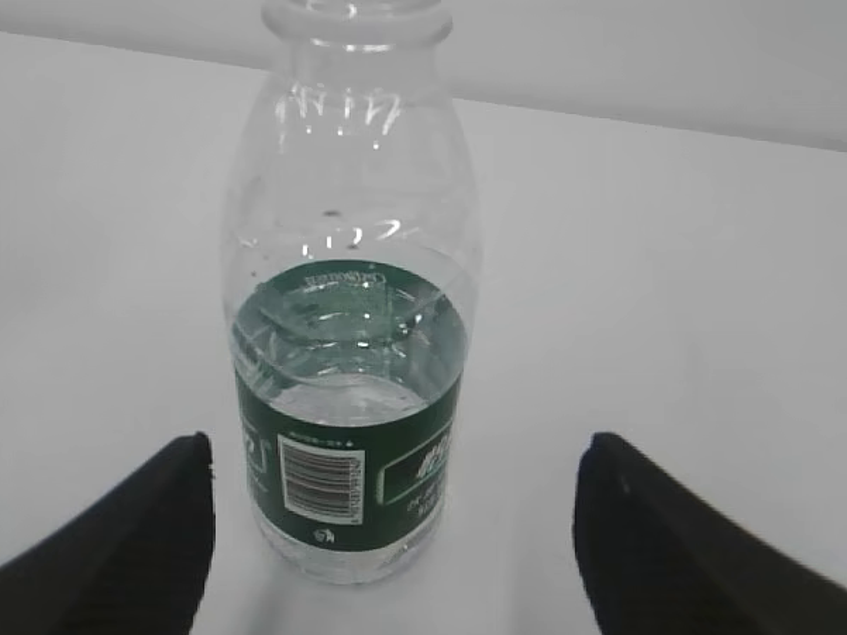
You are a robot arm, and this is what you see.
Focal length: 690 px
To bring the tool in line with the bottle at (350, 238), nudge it left.
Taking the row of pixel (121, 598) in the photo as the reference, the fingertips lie above it.
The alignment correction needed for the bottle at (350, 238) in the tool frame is 1.6 cm to the left and 3.2 cm down.
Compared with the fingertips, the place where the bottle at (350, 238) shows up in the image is higher.
